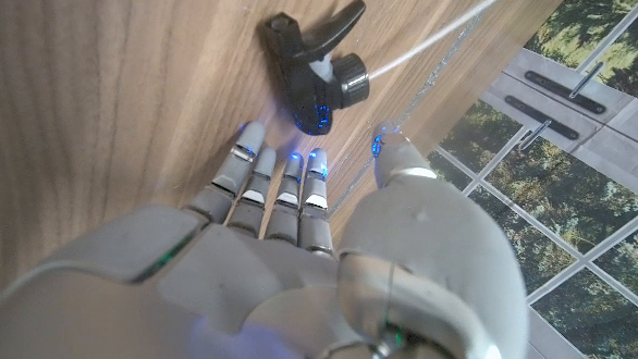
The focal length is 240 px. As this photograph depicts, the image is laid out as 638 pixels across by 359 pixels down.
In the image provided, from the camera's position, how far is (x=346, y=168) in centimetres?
31.5

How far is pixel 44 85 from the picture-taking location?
9.7 centimetres

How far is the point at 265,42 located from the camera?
0.140m

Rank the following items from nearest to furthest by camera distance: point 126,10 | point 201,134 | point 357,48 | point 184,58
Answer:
point 126,10
point 184,58
point 201,134
point 357,48

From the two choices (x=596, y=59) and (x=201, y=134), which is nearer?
(x=201, y=134)

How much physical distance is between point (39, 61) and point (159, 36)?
4.1 centimetres

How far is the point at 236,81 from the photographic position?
145mm

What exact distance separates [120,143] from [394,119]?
0.899 feet

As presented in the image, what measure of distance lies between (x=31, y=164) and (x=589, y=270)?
0.655 m

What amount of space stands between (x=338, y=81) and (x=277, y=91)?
0.042 meters

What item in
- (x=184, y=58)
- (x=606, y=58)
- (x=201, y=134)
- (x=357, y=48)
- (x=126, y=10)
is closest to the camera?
(x=126, y=10)

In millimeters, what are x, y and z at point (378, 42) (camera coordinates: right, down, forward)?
(48, -102, 199)

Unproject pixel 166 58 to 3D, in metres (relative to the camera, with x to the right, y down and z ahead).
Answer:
(-0.071, -0.052, 0.115)

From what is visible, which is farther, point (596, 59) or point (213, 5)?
point (596, 59)

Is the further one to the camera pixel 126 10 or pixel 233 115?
pixel 233 115

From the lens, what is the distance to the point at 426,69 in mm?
275

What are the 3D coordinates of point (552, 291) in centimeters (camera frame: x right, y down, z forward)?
(41.0, 18.1, 42.1)

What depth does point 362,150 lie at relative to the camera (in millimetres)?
311

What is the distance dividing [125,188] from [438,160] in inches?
21.20

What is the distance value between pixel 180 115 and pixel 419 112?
309mm

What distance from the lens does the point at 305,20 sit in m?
0.146

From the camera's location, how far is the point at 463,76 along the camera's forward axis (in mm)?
358

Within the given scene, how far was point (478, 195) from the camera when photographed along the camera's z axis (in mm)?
486
